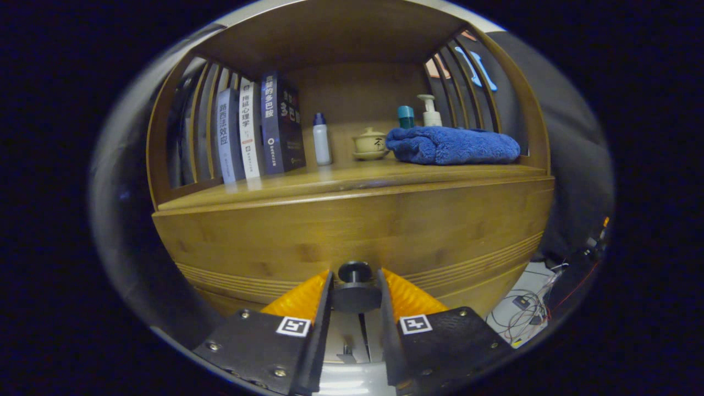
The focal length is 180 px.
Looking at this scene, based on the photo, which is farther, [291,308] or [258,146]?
[258,146]

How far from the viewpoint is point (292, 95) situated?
1.146ft

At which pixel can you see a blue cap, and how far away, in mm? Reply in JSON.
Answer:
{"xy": [319, 119], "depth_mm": 358}

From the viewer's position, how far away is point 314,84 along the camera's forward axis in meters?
0.385

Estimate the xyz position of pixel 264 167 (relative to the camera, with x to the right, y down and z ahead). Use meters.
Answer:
(-0.179, -0.086, 0.321)

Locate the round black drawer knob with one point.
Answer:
[356, 282]

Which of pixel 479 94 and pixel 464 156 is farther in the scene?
pixel 479 94

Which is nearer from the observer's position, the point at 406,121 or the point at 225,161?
the point at 225,161

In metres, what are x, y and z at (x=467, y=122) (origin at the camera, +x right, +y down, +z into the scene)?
(0.308, -0.257, 0.370)

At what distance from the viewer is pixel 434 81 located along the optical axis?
0.355 metres

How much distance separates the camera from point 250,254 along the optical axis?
0.138m

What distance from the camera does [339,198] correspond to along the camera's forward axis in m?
0.125

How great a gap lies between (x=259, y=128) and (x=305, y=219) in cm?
29.4

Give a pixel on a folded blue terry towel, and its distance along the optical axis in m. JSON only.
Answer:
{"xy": [452, 146], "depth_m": 0.163}

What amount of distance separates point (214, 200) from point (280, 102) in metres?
0.277

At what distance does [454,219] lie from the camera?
0.127 metres

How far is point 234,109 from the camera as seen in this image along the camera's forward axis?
25.9 cm

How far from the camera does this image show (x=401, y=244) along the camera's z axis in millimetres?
134

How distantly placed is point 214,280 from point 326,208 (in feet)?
0.610

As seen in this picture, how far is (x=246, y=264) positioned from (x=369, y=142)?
0.329 m

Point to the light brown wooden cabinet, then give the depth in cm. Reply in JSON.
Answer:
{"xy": [274, 230], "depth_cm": 13.0}

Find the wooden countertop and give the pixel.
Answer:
(308, 185)

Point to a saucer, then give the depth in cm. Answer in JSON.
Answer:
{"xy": [368, 156], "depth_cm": 36.2}
